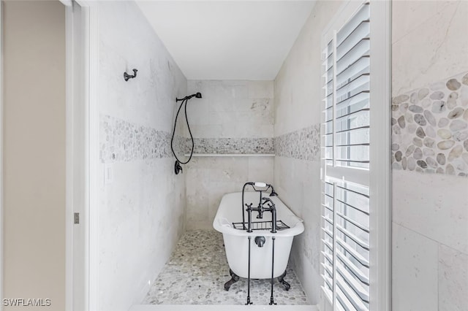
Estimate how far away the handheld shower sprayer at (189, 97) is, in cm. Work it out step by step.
Edges: (175, 99), (201, 94)
Real size: about 35.4 cm
Apparent size = sqrt((201 - 175)^2 + (99 - 94)^2) = 26 px
Focal length: about 240 px
Distance = focal length * real size / apparent size = 240 * 35.4 / 26 = 326.8 cm
